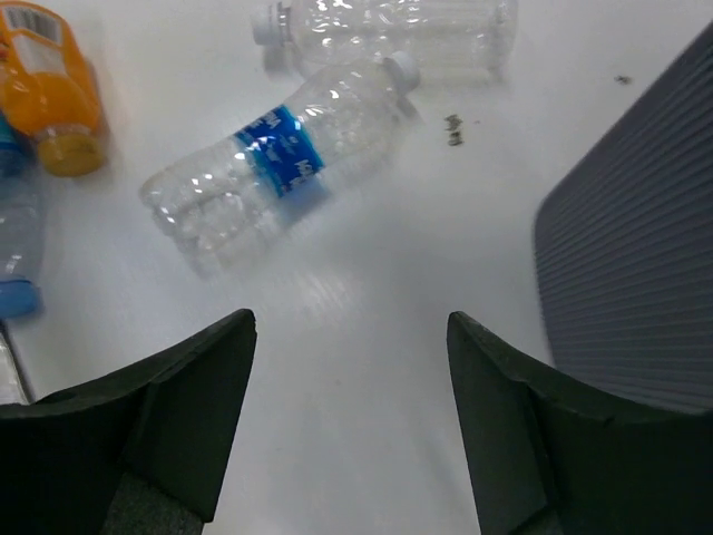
In the picture, would the white cap @ (399, 64) be moved right or left to get to the orange bottle @ (48, 91)?
left

I need to know whether the white cap @ (399, 64) is narrow enough for fingers that open to 10 mm. Is it?
No.

